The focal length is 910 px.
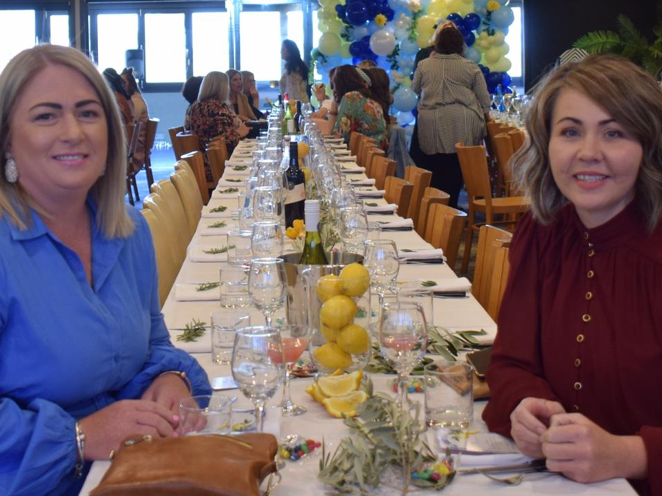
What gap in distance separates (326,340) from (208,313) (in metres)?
0.82

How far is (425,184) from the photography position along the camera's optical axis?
536 cm

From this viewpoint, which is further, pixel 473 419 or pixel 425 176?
pixel 425 176

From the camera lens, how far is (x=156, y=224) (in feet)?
12.2

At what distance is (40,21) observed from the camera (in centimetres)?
1600

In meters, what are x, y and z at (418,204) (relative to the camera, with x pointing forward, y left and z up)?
(5.36, -0.52, 0.26)

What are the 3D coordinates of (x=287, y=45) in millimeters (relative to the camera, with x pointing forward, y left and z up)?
(11188, 532, 2501)

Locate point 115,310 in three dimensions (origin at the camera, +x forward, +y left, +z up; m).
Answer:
(1.92, 0.46, -0.13)

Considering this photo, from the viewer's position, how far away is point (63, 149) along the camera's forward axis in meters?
1.86

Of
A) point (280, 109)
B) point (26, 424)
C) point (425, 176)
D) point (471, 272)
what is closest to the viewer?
point (26, 424)

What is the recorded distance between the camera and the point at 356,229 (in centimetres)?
318

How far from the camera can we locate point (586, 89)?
180 centimetres

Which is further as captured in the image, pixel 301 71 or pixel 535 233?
pixel 301 71

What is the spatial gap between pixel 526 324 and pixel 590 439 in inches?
17.0

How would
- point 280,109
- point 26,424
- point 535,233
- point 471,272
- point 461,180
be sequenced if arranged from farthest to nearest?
point 280,109 > point 461,180 > point 471,272 > point 535,233 > point 26,424

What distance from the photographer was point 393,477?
1453 millimetres

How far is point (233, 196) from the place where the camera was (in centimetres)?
550

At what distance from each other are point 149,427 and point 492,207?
5.58 metres

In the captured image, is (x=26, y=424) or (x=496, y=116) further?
(x=496, y=116)

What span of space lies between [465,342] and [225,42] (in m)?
15.1

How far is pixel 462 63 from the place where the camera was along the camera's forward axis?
8.21 m

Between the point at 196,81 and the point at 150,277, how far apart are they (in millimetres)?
9914

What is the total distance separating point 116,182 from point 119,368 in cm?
44
